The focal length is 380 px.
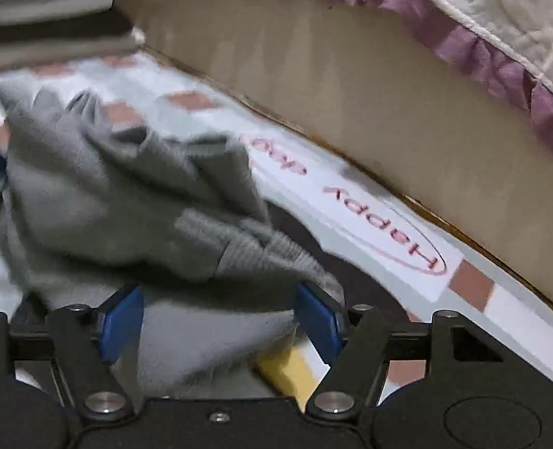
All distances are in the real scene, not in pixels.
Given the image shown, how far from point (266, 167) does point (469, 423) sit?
1.231 feet

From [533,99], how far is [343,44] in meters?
0.24

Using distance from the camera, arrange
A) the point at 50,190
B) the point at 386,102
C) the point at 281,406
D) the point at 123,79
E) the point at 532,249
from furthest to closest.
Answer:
the point at 123,79 → the point at 386,102 → the point at 532,249 → the point at 50,190 → the point at 281,406

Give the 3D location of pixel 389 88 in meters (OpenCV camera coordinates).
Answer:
(0.138, -0.157, 0.426)

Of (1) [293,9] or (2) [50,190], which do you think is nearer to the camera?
(2) [50,190]

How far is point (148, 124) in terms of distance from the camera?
0.42 meters

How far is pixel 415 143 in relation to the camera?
425 mm

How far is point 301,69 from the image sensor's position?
0.50 meters

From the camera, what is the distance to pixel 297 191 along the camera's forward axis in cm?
38.9

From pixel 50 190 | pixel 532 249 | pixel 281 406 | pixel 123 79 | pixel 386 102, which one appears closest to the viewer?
pixel 281 406

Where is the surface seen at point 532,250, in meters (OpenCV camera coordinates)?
(0.285, 0.033, 0.359)

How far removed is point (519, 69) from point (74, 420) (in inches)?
16.59

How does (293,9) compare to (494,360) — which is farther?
(293,9)

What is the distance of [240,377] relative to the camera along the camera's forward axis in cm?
20.1

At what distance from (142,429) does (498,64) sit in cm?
41.3

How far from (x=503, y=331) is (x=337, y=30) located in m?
0.39

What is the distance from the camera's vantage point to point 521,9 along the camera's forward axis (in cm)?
28.6

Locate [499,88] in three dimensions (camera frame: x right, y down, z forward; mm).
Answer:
(233, -131, 328)

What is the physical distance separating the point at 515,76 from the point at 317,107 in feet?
0.88

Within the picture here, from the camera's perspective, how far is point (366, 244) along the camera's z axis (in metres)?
0.35

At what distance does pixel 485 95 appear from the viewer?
1.148 feet

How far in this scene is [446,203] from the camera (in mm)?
418

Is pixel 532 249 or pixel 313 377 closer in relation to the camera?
pixel 313 377
